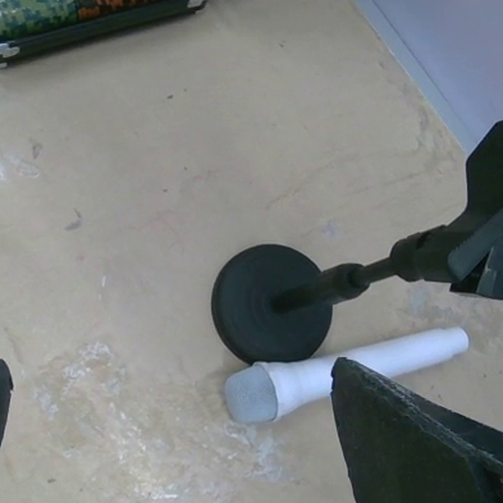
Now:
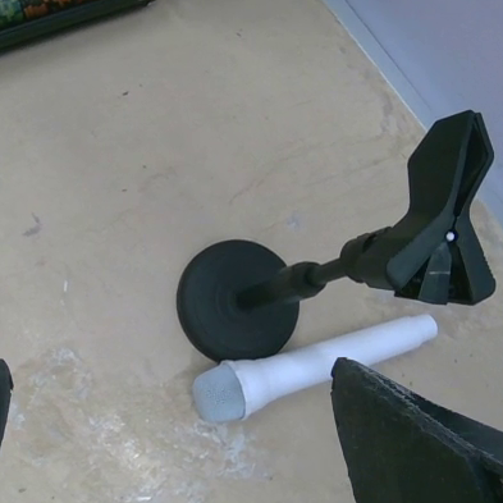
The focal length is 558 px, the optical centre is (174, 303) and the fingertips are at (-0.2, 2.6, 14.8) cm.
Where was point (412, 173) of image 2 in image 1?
[471, 172]
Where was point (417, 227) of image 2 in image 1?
[477, 222]
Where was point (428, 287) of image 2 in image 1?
[485, 283]
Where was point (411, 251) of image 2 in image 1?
[472, 244]
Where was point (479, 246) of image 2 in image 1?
out of view
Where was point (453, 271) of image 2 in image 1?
out of view
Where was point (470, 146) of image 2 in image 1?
out of view
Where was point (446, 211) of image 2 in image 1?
out of view
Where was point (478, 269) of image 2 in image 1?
out of view
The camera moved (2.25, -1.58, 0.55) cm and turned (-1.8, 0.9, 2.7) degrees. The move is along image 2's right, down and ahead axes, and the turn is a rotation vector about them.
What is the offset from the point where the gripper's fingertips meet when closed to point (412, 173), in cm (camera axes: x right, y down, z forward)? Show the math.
Match in image 1: (471, 172)
Lens distortion: small
Corrected for the turn = (471, 172) rotated by (1.8, -0.9, -2.7) degrees = (455, 141)
Parallax in x = 455 − 412 = 43 px
Pixels from centre = 455 − 174 = 281 px
Depth = (focal length × move right − pixels from centre × move ahead) / parallax = (558 × 2.25 − 281 × 0.55) / 43 = (1255.5 − 154.55) / 43 = 1100.95 / 43 = 25.6 cm
Right of the camera = (x − centre x) × depth / focal length = (412 − 174) × 25.6 / 558 = 10.9 cm
Down from the camera = (y − centre y) × depth / focal length = (173 − 303) × 25.6 / 558 = -6.0 cm
Offset = (right, down, depth) − fingertips = (10.9, -6.0, 25.6) − (-0.2, 2.6, 14.8) = (11.1, -8.6, 10.8) cm
Between the fingers? no
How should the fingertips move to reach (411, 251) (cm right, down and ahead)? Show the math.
Match in image 1: (472, 244)
Lens distortion: small
Corrected for the turn = (472, 244) rotated by (1.8, -0.9, -2.7) degrees = (459, 213)
Parallax in x = 459 − 411 = 48 px
Pixels from centre = 459 − 174 = 285 px
Depth = (focal length × move right − pixels from centre × move ahead) / parallax = (558 × 2.25 − 285 × 0.55) / 48 = (1255.5 − 156.75) / 48 = 1098.75 / 48 = 22.9 cm
Right of the camera = (x − centre x) × depth / focal length = (411 − 174) × 22.9 / 558 = 9.7 cm
Down from the camera = (y − centre y) × depth / focal length = (251 − 303) × 22.9 / 558 = -2.1 cm
Offset = (right, down, depth) − fingertips = (9.7, -2.1, 22.9) − (-0.2, 2.6, 14.8) = (9.9, -4.7, 8.1) cm
Between the fingers? no
